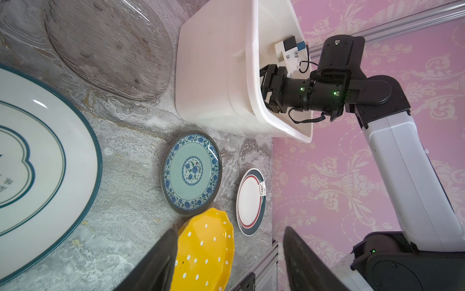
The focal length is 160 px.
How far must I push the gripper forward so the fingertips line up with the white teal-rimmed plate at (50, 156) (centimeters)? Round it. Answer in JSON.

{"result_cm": 9}

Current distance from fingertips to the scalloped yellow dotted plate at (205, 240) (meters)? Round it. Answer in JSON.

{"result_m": 0.30}

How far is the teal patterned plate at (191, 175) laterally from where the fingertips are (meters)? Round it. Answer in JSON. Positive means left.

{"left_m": 0.08}

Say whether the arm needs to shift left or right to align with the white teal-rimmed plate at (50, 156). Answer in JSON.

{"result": "left"}

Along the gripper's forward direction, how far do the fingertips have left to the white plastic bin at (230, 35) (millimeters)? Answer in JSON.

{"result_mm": 176}

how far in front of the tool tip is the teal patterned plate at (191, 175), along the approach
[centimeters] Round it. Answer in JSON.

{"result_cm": 21}

